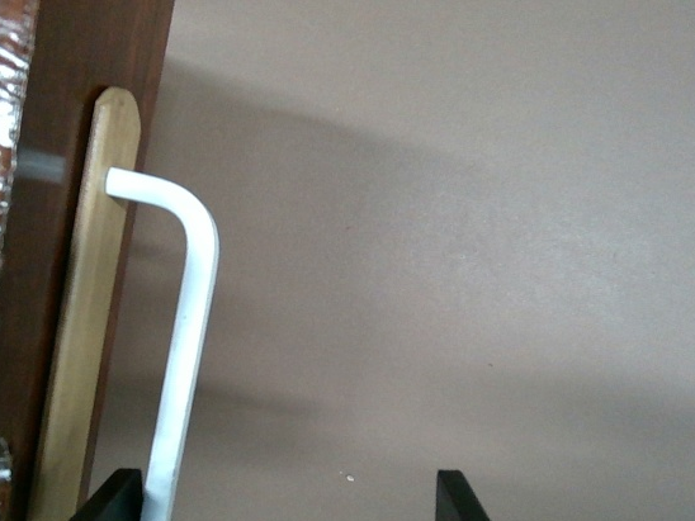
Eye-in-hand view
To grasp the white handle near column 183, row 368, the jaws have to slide left.
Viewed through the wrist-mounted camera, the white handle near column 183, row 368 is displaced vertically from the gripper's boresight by 2 inches up.
